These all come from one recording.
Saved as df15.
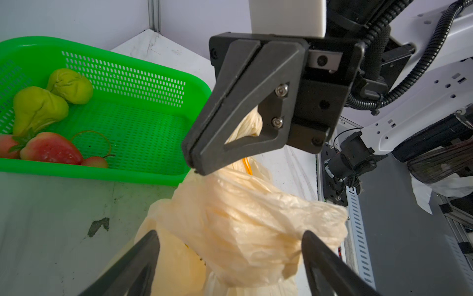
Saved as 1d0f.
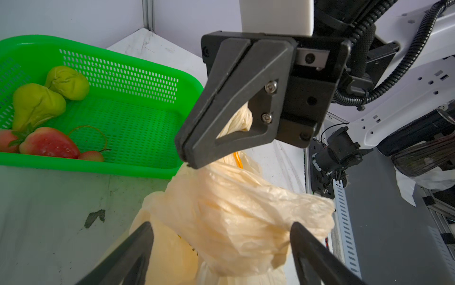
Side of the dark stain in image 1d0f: left.
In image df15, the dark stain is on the left.
